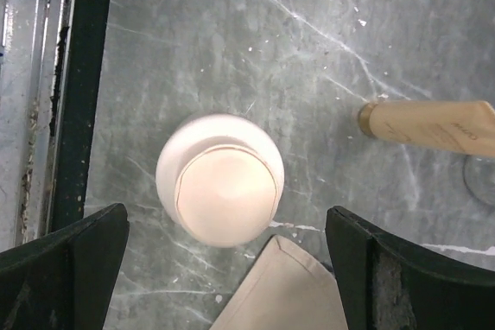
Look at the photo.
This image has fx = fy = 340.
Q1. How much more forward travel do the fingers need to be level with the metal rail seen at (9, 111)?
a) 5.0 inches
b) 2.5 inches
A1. a) 5.0 inches

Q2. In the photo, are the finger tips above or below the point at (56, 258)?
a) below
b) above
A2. b) above

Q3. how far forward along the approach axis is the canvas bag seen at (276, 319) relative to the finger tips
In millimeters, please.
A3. 17 millimeters

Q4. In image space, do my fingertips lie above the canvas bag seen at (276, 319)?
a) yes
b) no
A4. a) yes

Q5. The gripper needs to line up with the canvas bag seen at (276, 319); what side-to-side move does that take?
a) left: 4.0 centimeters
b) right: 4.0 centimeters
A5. b) right: 4.0 centimeters

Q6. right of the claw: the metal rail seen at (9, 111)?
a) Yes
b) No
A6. b) No

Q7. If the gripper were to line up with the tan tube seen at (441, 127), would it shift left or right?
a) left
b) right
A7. b) right

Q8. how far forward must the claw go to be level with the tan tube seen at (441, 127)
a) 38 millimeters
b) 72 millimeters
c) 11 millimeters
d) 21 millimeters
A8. b) 72 millimeters

